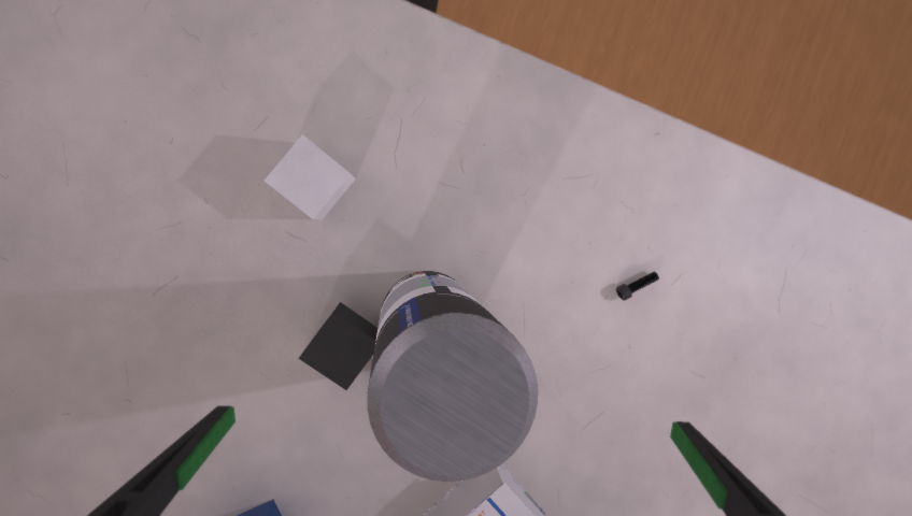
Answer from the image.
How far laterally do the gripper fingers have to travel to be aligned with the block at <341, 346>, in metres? That's 0.059 metres to the left.
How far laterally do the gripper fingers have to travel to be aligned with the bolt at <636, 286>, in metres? That's 0.107 metres to the right.
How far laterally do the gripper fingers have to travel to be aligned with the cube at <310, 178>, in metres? That's 0.073 metres to the left.
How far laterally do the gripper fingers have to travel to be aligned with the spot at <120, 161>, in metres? That's 0.177 metres to the left.
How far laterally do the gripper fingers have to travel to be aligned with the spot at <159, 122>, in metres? That's 0.157 metres to the left.
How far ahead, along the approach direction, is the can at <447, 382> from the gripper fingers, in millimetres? Still 23 millimetres.
